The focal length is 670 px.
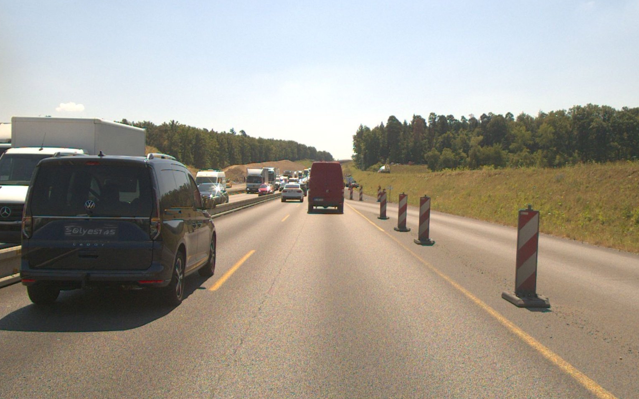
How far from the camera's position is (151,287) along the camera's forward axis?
275 inches

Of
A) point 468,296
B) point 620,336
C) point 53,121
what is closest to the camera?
point 620,336

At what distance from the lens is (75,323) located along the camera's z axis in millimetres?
7399

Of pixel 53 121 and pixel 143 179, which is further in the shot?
pixel 53 121

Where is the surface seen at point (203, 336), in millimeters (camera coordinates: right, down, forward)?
(-1138, 1286, 6703)

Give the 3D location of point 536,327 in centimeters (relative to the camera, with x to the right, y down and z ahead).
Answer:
(235, 133, 729)

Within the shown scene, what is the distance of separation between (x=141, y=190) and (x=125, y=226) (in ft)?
1.28

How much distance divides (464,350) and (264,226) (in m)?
17.5

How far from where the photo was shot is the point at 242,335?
6.85 m

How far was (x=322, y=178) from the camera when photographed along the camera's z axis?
35571 mm

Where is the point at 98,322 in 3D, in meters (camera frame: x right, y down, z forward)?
(-2.39, 1.27, 7.41)

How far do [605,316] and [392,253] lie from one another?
718 centimetres

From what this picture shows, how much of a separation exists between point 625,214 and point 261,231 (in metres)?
13.9

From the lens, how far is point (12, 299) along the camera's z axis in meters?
7.51

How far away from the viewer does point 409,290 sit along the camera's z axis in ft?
32.1

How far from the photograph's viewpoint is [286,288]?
1000cm

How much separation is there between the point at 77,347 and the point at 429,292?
502 centimetres

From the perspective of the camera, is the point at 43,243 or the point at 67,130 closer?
the point at 43,243

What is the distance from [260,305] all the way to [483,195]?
1598 inches

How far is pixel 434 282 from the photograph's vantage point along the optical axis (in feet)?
34.8

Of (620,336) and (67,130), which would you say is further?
(67,130)

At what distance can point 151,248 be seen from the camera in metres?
7.10

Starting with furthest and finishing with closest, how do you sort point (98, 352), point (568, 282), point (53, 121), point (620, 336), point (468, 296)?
point (53, 121) > point (568, 282) > point (468, 296) > point (620, 336) > point (98, 352)
